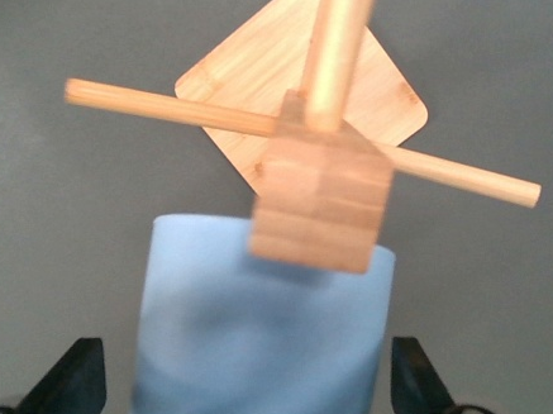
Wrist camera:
<question>From the camera's point of view, is the cup @ column 256, row 356 more than 20 cm away?</question>
<answer>no</answer>
<question>Let me know whether point column 166, row 38 is farther from the camera than 30 cm.</question>
<answer>yes</answer>
<question>How far apart are the cup @ column 256, row 356 and the rack post @ column 320, row 193 in real space, point to point? Roughly is fine. Reply in plain English.</question>
<answer>Roughly 5 cm in a straight line.</answer>
<question>How far away from the viewer does the rack post @ column 320, row 193 sit? Roughly is fine. Reply in plain English.</question>
<answer>Looks like 9 cm.</answer>
